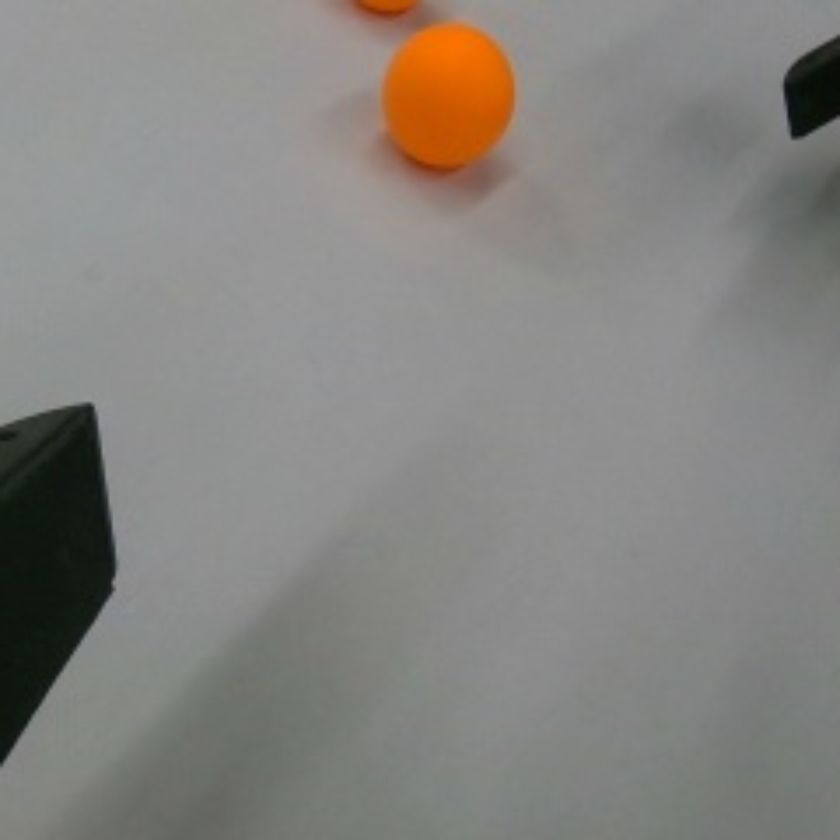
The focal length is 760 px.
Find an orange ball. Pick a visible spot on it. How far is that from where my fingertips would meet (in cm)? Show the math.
Where the fingertips would meet: pixel (470, 433), depth ≈ 11.2 cm
Orange ball: pixel (449, 82), depth ≈ 21.5 cm
Ahead = object depth − fingertip depth = 21.5 − 11.2 = 10.3 cm
Right of the fingertips ≈ 0.4 cm
Down from the fingertips ≈ -9.8 cm
Distance = √(ahead² + right² + down²) = √(10.3² + 0.4² + (-9.8)²) = 14.2 cm
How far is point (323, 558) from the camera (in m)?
0.161
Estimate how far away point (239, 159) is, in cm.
22.4
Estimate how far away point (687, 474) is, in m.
0.195
